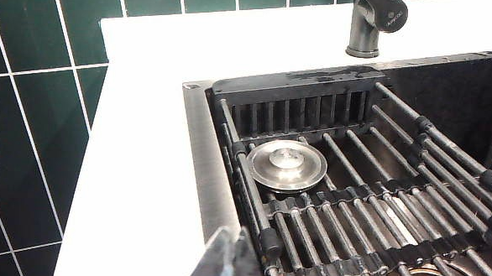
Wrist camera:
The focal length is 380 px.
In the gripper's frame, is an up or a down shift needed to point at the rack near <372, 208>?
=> Down.
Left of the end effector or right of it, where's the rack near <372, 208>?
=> Right.
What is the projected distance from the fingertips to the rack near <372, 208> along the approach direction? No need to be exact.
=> Around 207 mm.
